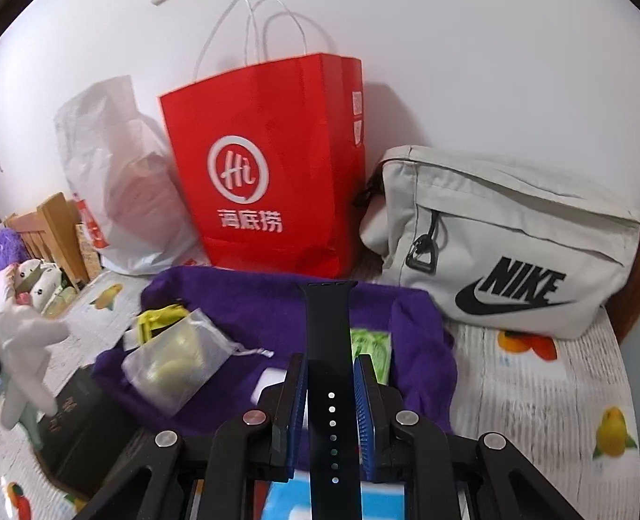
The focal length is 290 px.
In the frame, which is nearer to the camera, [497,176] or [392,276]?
[497,176]

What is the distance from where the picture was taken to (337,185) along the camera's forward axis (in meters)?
0.296

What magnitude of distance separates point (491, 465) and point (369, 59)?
0.399 metres

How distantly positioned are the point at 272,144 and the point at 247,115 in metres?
0.043

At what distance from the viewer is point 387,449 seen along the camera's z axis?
0.066 metres

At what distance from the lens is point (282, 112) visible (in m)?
0.256

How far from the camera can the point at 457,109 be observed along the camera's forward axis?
300 mm

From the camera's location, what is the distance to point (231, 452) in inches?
2.33

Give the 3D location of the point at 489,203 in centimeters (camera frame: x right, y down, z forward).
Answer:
(15.8, -5.6, 23.5)

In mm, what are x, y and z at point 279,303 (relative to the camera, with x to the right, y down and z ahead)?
(-48, 51, 338)

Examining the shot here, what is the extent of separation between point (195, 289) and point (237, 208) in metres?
0.123

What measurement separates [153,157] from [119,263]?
0.591 ft

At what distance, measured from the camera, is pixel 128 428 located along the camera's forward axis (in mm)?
202

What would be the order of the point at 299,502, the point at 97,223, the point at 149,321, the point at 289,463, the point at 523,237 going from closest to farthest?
the point at 289,463, the point at 299,502, the point at 523,237, the point at 149,321, the point at 97,223

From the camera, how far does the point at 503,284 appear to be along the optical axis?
0.796ft

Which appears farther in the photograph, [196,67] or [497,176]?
[196,67]

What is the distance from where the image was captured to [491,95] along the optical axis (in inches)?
10.70
